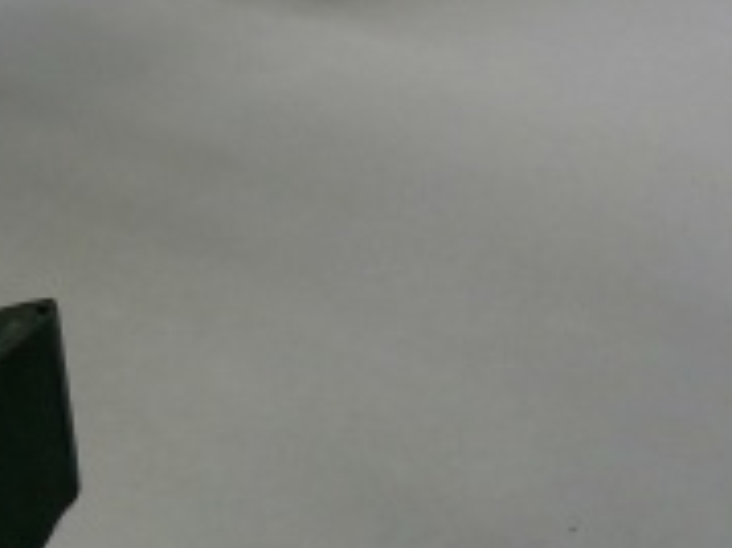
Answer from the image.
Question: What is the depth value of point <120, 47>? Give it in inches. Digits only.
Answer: 11.0

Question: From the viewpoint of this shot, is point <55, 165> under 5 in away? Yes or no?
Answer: No

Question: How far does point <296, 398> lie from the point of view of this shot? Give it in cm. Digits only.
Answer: 17.9

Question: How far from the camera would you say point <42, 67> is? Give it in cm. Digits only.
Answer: 27.7

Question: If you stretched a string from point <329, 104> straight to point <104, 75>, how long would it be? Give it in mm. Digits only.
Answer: 74

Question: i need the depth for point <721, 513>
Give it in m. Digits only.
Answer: 0.149

